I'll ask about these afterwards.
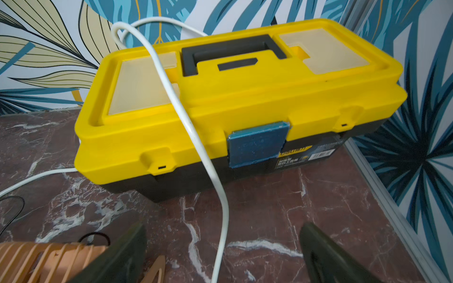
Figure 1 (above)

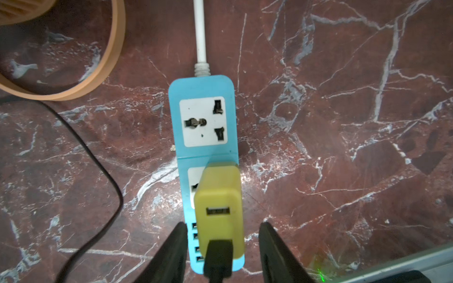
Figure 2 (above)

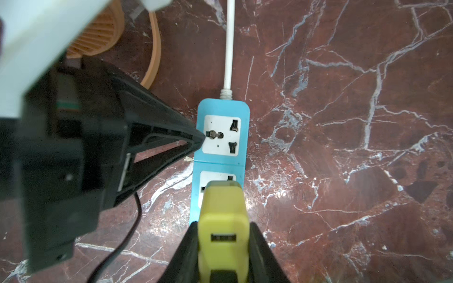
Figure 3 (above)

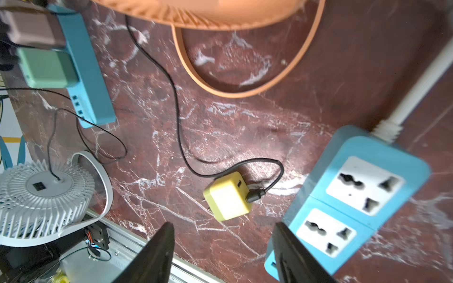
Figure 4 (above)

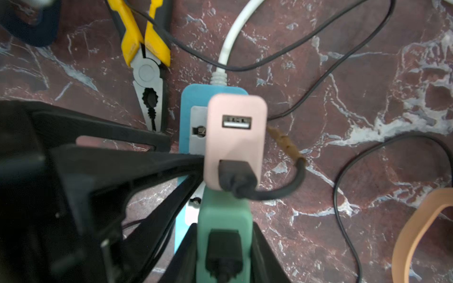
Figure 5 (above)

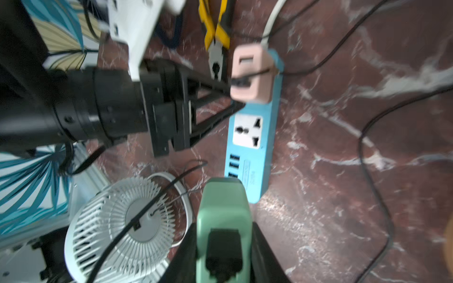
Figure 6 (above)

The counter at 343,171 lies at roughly 168 millimeters from the camera.
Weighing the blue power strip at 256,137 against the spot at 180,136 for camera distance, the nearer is the spot at 180,136.
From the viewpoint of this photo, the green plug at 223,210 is 74 millimeters away.
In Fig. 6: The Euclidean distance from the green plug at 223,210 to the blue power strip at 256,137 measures 117 millimeters.
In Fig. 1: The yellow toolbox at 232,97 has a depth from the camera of 163 millimeters.
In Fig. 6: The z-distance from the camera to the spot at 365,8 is 148 millimeters.
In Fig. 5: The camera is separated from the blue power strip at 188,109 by 127 millimeters.
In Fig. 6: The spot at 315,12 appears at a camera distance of 167 millimeters.
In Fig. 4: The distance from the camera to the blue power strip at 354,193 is 121 millimeters.
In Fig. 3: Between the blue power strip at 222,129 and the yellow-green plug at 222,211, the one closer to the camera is the yellow-green plug.
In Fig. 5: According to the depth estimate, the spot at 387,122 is 146 millimeters from the camera.
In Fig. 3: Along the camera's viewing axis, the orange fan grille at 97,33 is 144 millimeters out.
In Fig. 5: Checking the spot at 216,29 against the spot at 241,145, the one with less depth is the spot at 241,145.
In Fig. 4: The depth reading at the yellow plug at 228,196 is 175 millimeters.
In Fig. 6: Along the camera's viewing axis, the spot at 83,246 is 183 millimeters out.
